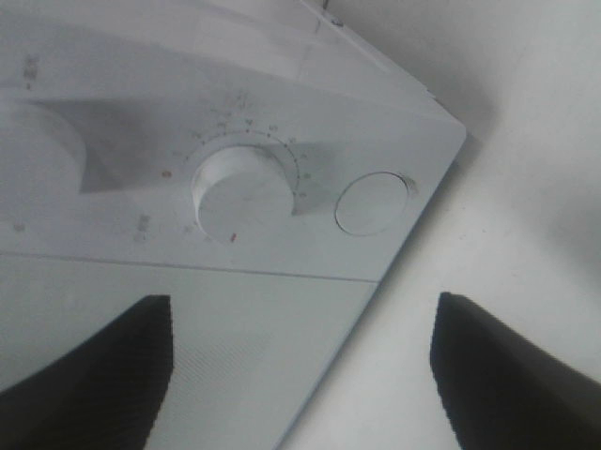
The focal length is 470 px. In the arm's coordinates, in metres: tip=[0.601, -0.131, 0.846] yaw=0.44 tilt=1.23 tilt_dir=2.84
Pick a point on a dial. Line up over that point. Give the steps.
Dial: pixel (245, 192)
Going straight down, the gripper lands at: (573, 339)
Gap right in the picture: about -0.039 m
Gap up in the picture: about 0.049 m
Picture right, in the arm's axes = (cos(yaw), sin(yaw)) = (cos(0.44), sin(0.44)) = (0.905, 0.426)
Picture up, in the arm's axes = (-sin(yaw), cos(yaw)) = (-0.426, 0.905)
Move = gap right * picture right + gap up * picture up = -0.039 * (0.905, 0.426) + 0.049 * (-0.426, 0.905) = (-0.056, 0.028) m
New position = tip + move = (0.601, -0.131) + (-0.056, 0.028) = (0.545, -0.103) m
Length of the move = sqrt((-0.056)^2 + 0.028^2) = 0.063 m
Lined up before the move (within 0.02 m)? 0.063 >= 0.02, so no
